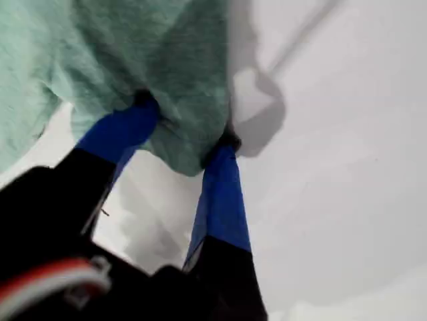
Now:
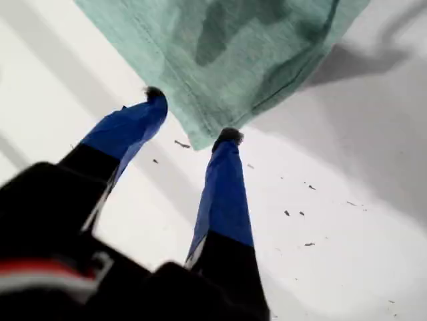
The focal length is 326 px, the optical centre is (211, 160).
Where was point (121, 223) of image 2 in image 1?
out of view
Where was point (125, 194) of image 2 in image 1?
out of view
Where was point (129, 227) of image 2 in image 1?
out of view
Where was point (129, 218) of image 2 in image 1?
out of view
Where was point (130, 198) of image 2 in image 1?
out of view
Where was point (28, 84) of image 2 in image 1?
out of view
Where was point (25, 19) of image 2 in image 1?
out of view
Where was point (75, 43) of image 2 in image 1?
out of view
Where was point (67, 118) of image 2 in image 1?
out of view
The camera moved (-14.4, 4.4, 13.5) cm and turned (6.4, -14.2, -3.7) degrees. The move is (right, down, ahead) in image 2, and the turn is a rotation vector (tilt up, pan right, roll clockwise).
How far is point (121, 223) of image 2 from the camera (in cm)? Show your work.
Same point in image 1: out of view, so can't triangulate
Depth by eye ~ 27.3 cm
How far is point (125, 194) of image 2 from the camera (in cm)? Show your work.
Same point in image 1: out of view, so can't triangulate
Depth by eye ~ 24.3 cm
